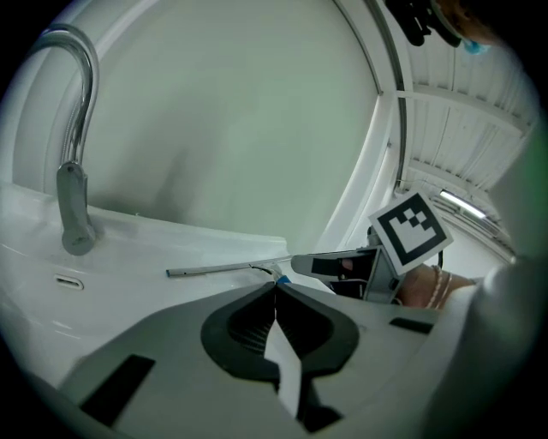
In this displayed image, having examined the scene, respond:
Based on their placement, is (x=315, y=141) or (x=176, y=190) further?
(x=315, y=141)

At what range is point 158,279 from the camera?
0.505ft

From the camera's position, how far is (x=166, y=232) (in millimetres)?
210

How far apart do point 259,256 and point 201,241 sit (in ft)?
0.56

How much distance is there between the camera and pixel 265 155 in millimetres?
503

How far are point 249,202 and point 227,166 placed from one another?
7.19 inches

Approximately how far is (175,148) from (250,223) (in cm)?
42.7

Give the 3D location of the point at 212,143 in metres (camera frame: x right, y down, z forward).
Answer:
(-0.200, -0.248, 0.366)

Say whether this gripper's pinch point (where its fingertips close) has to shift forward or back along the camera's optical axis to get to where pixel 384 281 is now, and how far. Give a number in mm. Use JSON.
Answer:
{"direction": "back", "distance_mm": 19}

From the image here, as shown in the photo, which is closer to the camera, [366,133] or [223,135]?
[223,135]

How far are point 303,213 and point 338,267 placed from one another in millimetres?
721

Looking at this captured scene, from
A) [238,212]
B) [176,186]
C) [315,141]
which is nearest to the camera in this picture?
[176,186]

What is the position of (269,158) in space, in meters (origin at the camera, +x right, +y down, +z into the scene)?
(-0.019, -0.260, 0.519)

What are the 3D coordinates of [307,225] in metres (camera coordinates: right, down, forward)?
(0.255, 0.049, 0.950)

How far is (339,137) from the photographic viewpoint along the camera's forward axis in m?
0.74

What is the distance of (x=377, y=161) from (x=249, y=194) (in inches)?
46.68

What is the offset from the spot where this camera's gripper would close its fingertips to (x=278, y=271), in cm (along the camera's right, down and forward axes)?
(0.3, 6.3, 16.8)

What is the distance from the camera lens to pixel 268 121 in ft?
1.44

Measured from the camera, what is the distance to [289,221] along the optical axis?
31.31 inches

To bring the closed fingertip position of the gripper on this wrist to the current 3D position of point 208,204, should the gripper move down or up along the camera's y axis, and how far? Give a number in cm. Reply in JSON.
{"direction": "up", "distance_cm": 10.9}

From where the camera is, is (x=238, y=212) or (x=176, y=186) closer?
(x=176, y=186)

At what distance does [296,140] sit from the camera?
557 millimetres

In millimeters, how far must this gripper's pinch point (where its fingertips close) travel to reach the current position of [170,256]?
227

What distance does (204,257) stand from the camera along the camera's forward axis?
25.8 centimetres

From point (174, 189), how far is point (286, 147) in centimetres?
48.2

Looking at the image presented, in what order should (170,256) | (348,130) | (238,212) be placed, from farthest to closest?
(348,130) > (238,212) > (170,256)

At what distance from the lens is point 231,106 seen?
0.34m
